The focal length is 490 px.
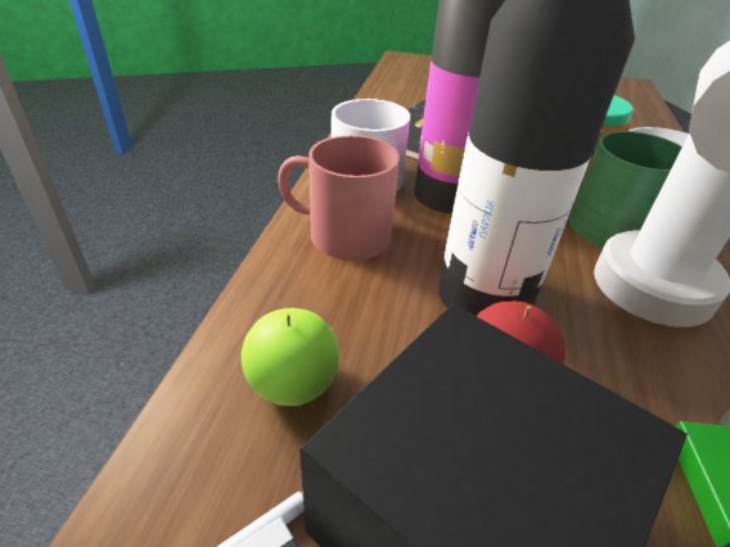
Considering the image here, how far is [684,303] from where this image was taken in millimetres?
423

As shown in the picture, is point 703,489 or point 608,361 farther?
point 608,361

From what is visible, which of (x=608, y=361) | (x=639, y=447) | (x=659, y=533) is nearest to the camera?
(x=639, y=447)

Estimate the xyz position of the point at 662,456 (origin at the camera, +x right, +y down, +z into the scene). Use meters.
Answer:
(0.143, 0.088, 0.240)

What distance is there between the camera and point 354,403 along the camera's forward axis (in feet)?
0.830

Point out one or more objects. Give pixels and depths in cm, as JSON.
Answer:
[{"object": "mug", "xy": [621, 184], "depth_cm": 48.7}, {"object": "block", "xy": [726, 487], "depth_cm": 31.1}, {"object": "box", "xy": [486, 466], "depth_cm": 23.1}]

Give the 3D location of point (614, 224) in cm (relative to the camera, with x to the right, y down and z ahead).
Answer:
(25.8, -5.1, 51.1)

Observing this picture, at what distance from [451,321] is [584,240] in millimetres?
310

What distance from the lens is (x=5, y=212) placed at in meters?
2.037

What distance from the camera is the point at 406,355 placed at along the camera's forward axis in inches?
11.01

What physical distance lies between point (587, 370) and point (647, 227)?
14.4cm

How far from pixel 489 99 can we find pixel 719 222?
0.223 m

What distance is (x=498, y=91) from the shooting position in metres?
0.318

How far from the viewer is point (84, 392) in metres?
1.390

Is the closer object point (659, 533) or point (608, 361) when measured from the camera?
point (659, 533)

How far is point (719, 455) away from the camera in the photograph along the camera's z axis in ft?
1.075

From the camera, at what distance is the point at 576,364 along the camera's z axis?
0.406m

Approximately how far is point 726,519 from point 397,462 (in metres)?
0.217
